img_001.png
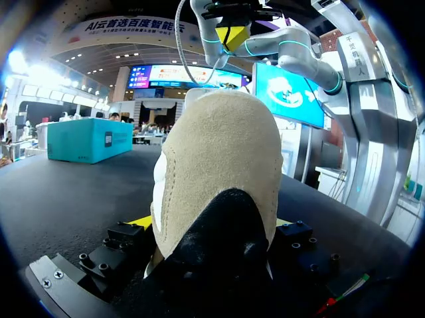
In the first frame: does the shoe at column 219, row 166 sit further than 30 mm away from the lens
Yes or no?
yes

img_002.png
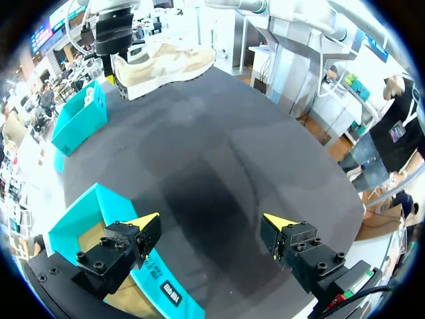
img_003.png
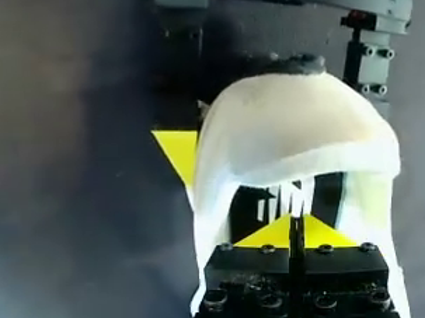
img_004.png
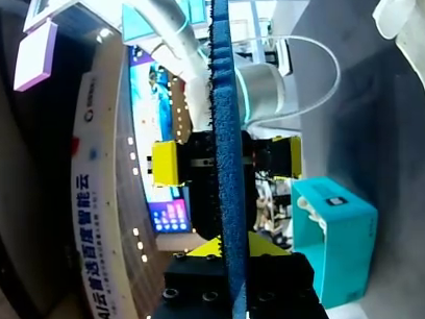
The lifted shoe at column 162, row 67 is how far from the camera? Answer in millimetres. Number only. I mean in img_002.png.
259

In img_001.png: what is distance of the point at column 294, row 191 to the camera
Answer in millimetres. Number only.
296

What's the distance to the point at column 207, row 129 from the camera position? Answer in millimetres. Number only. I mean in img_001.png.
60

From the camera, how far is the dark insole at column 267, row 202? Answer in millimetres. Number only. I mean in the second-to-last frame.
143

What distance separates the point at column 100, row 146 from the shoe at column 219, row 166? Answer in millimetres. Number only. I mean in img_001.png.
471

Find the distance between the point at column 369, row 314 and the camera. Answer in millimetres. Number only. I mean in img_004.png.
377

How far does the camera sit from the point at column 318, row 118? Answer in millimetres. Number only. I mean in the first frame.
1420

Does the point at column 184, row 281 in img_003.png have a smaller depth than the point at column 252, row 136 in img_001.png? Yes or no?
no

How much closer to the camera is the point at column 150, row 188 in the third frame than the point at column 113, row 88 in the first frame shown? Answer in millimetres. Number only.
5011

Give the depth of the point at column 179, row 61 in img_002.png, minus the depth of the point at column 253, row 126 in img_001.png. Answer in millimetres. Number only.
209

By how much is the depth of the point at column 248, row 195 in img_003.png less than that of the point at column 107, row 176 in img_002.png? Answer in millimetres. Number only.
228

